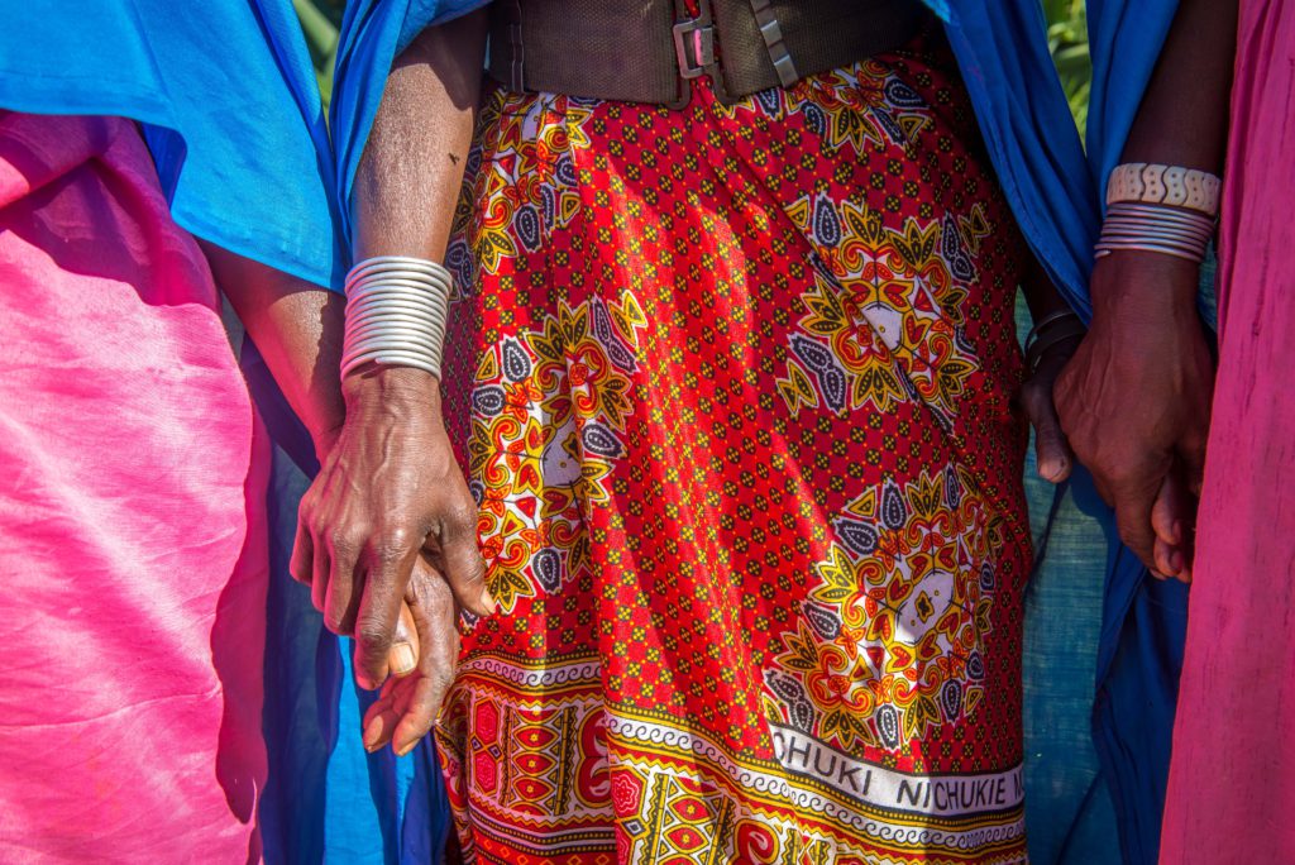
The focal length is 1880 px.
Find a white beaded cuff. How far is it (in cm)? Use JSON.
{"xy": [1165, 186], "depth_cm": 114.3}
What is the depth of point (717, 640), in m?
1.214
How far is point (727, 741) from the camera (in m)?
1.228
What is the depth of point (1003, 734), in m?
1.251
